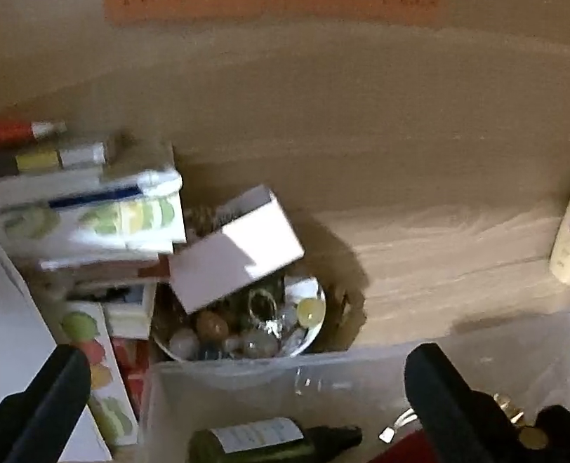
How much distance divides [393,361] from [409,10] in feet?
0.684

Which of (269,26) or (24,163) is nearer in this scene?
(24,163)

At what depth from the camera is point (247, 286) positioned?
9.69 inches

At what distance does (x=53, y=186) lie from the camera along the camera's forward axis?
0.608 feet

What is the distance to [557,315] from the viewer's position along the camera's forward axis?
0.218 metres

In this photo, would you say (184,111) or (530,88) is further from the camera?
(530,88)

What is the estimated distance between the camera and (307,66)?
0.816ft

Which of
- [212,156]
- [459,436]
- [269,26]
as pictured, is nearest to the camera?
[459,436]

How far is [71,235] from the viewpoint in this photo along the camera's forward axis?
0.165 meters

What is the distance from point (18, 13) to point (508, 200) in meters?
0.389

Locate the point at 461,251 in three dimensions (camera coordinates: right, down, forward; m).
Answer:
(0.155, 0.017, 0.357)

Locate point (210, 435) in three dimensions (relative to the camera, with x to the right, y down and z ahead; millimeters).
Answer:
(-33, 96, 183)

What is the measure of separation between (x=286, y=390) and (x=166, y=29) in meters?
0.208

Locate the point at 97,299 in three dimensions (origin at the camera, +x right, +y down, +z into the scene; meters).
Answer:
(-0.086, 0.032, 0.184)

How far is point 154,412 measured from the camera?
0.559 ft

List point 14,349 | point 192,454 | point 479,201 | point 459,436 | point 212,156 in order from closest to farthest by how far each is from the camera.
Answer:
point 459,436 < point 14,349 < point 192,454 < point 212,156 < point 479,201

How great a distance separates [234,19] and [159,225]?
0.130 metres

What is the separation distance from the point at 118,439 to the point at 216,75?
0.223 meters

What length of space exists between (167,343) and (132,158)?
10.2cm

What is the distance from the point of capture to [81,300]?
17.9 centimetres

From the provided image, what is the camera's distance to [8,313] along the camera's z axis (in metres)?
0.144

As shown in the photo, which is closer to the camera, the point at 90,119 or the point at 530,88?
the point at 90,119

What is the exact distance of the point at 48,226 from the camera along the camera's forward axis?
167mm
